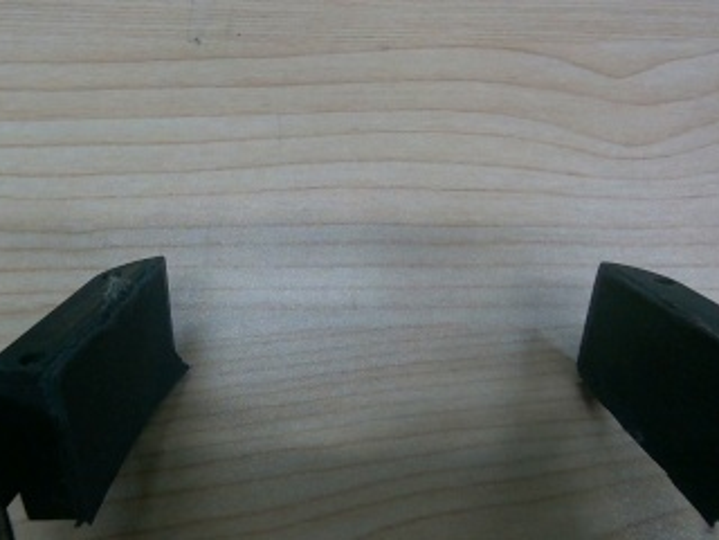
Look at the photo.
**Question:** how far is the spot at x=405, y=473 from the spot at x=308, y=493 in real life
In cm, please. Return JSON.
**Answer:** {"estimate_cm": 1.9}

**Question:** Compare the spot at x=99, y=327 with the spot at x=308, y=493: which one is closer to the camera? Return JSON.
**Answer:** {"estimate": "spot at x=99, y=327"}

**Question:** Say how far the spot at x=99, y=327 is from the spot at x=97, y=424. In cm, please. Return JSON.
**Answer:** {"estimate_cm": 1.3}

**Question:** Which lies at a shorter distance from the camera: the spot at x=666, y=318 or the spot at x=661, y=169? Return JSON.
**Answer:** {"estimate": "spot at x=666, y=318"}

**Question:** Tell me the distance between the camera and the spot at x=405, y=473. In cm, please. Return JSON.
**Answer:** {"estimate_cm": 9.3}

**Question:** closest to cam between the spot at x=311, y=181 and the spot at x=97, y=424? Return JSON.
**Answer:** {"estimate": "spot at x=97, y=424"}

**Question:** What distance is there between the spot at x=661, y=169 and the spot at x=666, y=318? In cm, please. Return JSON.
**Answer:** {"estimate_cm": 7.1}

